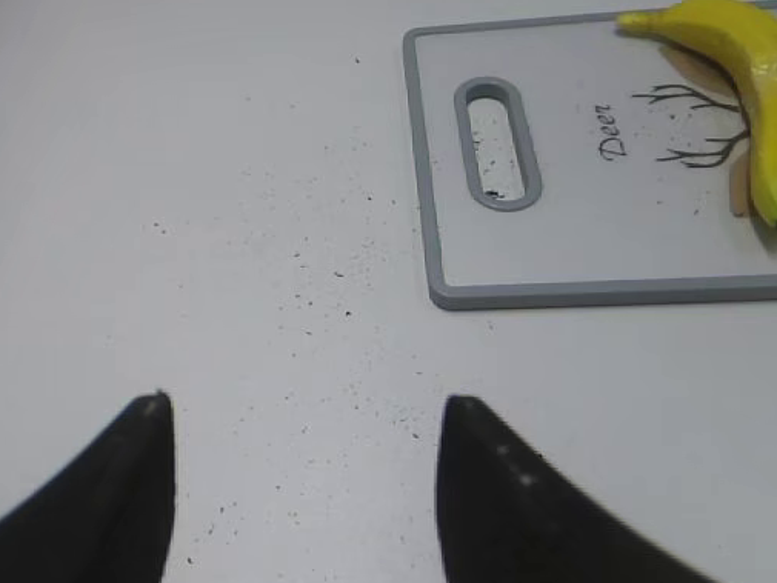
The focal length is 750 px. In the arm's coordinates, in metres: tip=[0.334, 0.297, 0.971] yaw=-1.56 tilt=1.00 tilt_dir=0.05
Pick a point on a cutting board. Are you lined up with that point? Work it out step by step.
Cutting board: at (450, 291)
Spot straight below the gripper: below the picture
Error right in the picture ≈ 0.065 m
Error up in the picture ≈ 0.168 m
Picture right, in the arm's axes = (cos(yaw), sin(yaw)) = (cos(-1.56), sin(-1.56)) = (0.011, -1.000)
Picture up, in the arm's axes = (-sin(yaw), cos(yaw)) = (1.000, 0.011)
Move = error right * picture right + error up * picture up = 0.065 * (0.011, -1.000) + 0.168 * (1.000, 0.011) = (0.169, -0.063) m
Goal = tip + move = (0.334, 0.297) + (0.169, -0.063) = (0.503, 0.234) m
Length of the move = sqrt(0.169^2 + (-0.063)^2) = 0.180 m
Lined up (within 0.02 m)? 0.180 >= 0.02, so no
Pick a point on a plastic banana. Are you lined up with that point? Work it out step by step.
Plastic banana: at (734, 37)
Spot straight below the gripper: below the picture
Error right in the picture ≈ 0.238 m
Error up in the picture ≈ 0.318 m
Picture right, in the arm's axes = (cos(yaw), sin(yaw)) = (cos(-1.56), sin(-1.56)) = (0.011, -1.000)
Picture up, in the arm's axes = (-sin(yaw), cos(yaw)) = (1.000, 0.011)
Move = error right * picture right + error up * picture up = 0.238 * (0.011, -1.000) + 0.318 * (1.000, 0.011) = (0.321, -0.235) m
Goal = tip + move = (0.334, 0.297) + (0.321, -0.235) = (0.655, 0.062) m
Length of the move = sqrt(0.321^2 + (-0.235)^2) = 0.398 m
Lined up (within 0.02 m)? 0.398 >= 0.02, so no
